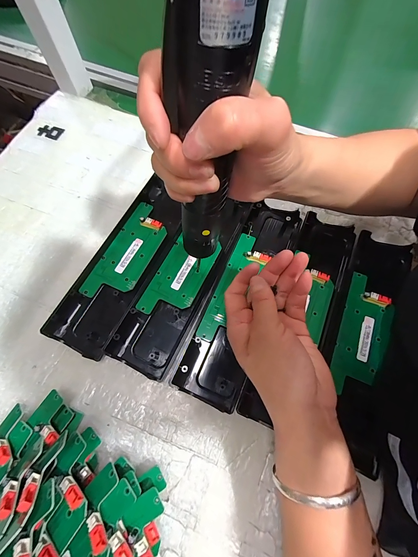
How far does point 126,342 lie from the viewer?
27.3 centimetres

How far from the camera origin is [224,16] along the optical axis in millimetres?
92

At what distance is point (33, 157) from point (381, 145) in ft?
1.477

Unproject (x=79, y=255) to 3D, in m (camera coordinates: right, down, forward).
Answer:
(-0.163, -0.029, 0.316)

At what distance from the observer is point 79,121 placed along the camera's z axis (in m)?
0.409

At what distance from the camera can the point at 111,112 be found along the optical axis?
0.414m

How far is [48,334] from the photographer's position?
0.863ft

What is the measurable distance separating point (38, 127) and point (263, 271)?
43.3 centimetres

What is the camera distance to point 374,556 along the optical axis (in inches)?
6.36

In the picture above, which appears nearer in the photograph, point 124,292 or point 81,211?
point 124,292

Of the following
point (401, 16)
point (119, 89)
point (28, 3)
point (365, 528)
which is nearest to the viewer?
point (365, 528)

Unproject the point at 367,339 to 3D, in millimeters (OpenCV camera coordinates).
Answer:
(169, 64, 268)

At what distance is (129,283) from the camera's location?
29.2 centimetres

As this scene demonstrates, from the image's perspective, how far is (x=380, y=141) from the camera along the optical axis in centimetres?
23.7

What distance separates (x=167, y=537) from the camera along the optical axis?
0.216 meters

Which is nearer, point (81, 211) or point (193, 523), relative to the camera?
point (193, 523)

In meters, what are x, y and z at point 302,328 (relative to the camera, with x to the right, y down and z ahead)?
(0.079, 0.042, 0.214)

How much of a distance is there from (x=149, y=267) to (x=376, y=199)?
0.246 metres

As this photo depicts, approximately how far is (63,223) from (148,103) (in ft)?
0.866

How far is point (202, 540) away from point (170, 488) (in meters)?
0.045

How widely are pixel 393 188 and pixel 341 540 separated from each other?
0.886 ft

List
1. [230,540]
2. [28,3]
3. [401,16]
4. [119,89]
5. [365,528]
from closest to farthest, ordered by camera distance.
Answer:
[365,528]
[230,540]
[28,3]
[119,89]
[401,16]

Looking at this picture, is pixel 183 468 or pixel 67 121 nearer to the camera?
pixel 183 468
